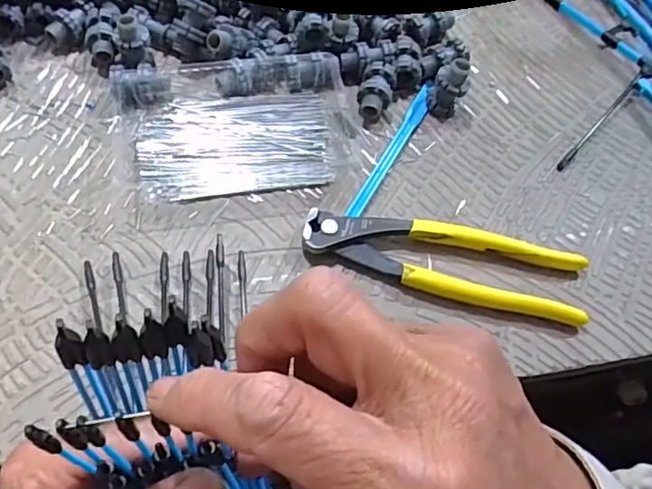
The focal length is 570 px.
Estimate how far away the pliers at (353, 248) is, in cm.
33.2
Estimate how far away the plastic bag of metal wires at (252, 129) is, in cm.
37.9
